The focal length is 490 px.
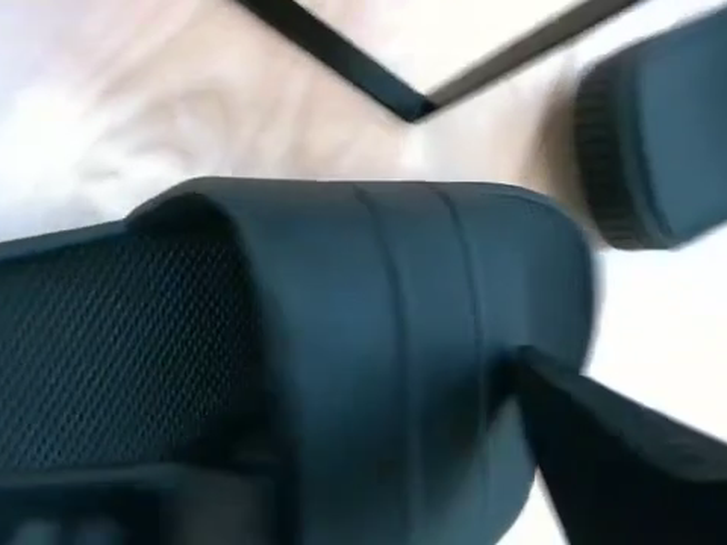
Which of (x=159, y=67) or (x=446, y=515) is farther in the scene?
(x=159, y=67)

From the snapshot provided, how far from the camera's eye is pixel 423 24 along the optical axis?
0.551 feet

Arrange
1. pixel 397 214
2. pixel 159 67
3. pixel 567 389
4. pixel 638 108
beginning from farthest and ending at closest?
pixel 638 108 → pixel 159 67 → pixel 397 214 → pixel 567 389

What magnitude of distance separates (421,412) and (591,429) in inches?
1.30

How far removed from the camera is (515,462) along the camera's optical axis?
11.3 centimetres

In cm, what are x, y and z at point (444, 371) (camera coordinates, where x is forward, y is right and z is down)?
(9.7, 1.6, 2.0)

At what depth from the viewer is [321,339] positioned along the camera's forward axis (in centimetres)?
8.3

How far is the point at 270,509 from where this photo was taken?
0.060m

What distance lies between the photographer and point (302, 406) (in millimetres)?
78

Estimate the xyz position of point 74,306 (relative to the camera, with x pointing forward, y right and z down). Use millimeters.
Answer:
(111, -64, 8)

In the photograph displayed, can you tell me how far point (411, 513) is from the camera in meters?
0.096

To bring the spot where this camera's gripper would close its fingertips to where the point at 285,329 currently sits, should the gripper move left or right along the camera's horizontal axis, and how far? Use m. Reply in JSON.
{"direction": "left", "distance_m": 0.027}

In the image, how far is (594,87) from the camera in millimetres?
183

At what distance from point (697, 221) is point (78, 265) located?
211 mm

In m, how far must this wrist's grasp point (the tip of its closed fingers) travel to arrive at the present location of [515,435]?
0.028

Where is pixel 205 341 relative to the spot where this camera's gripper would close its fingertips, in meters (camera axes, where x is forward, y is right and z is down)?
(0.006, -0.051, -0.004)

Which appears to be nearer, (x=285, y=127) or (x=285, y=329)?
(x=285, y=329)

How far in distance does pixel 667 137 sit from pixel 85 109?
0.189m

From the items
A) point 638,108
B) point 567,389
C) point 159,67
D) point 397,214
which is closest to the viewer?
point 567,389

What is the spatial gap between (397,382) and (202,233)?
5.7cm

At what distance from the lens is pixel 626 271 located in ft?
0.687

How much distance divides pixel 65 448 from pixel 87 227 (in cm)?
5.2

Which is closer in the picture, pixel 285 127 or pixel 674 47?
pixel 285 127

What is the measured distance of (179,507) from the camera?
1.58 inches

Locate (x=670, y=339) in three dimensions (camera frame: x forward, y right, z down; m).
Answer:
(0.222, 0.143, 0.031)

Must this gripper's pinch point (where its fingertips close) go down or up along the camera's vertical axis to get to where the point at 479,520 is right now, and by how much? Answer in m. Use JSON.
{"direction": "down", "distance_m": 0.036}
